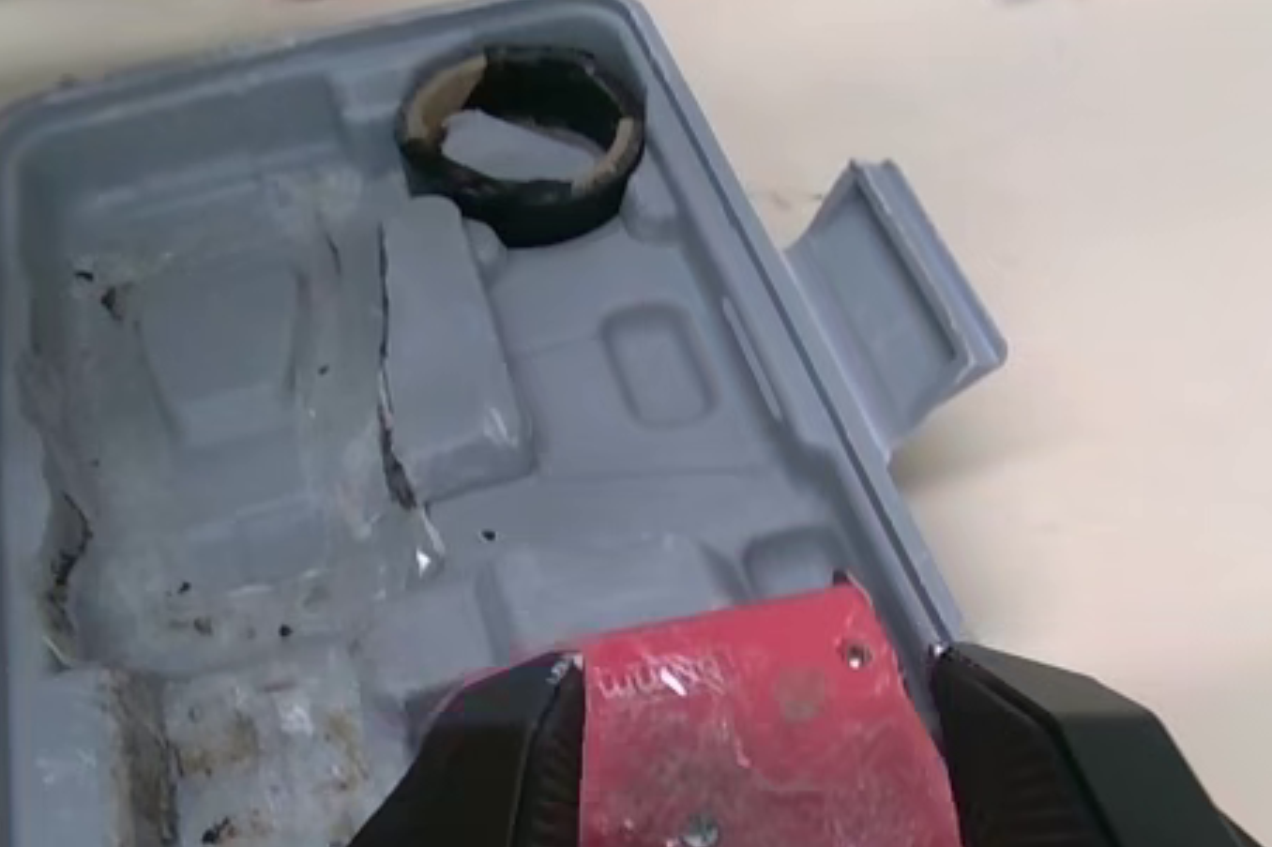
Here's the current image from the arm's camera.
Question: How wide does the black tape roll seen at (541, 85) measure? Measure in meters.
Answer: around 0.043 meters

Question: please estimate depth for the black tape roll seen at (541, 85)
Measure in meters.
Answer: around 0.214 meters

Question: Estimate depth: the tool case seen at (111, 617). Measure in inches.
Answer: around 6.3 inches

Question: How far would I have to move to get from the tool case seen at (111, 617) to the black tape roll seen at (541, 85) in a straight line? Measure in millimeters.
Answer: around 127 millimeters

